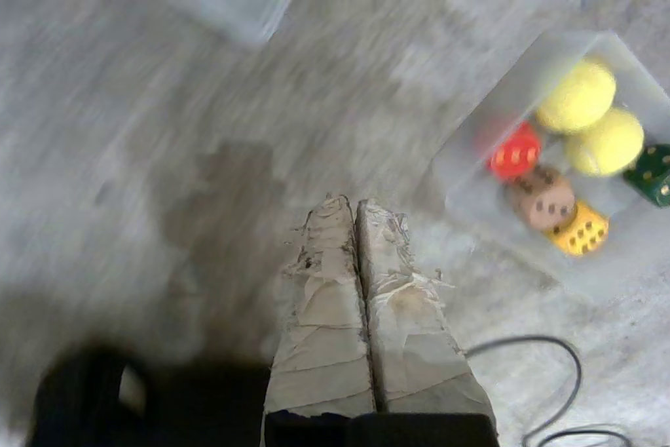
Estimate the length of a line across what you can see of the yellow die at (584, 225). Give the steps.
Actual size ≈ 5.0 cm
Edges: (561, 249), (597, 213)
Size in the image = √((597 - 561)² + (249 - 213)²) = 51 px
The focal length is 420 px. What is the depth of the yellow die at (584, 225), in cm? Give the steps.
Distance from the camera = focal length · actual size / size in the image = 420 · 5.0 / 51 = 41.2 cm
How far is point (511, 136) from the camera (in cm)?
36.2
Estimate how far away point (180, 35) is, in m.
0.344
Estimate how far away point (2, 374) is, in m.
0.540
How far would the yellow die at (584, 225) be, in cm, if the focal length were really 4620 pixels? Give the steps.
Distance from the camera = focal length · actual size / size in the image = 4620 · 5.0 / 51 = 452.9 cm
